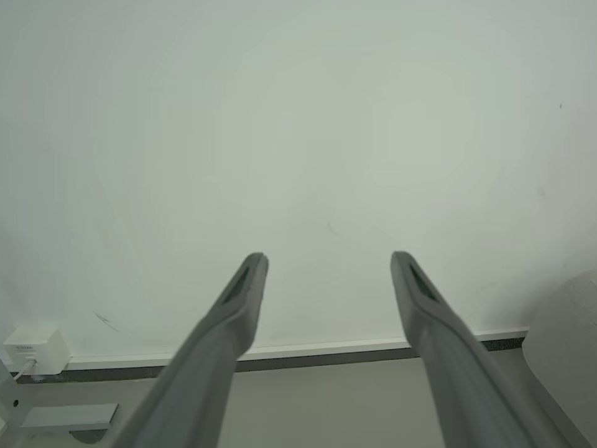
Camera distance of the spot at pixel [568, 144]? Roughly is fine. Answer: 0.54 m
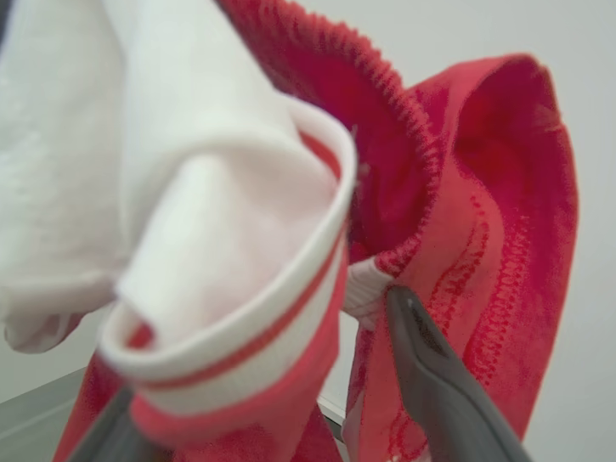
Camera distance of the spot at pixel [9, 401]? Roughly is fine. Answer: 0.69 m
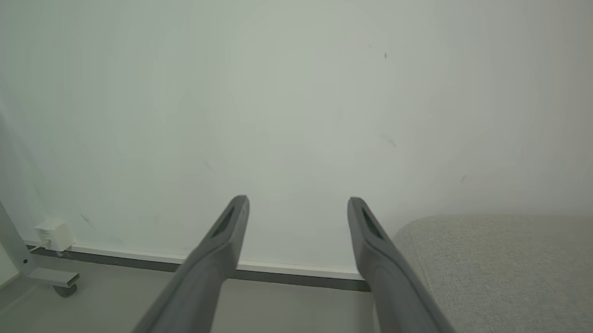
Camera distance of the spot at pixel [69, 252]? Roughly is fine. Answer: 0.84 m
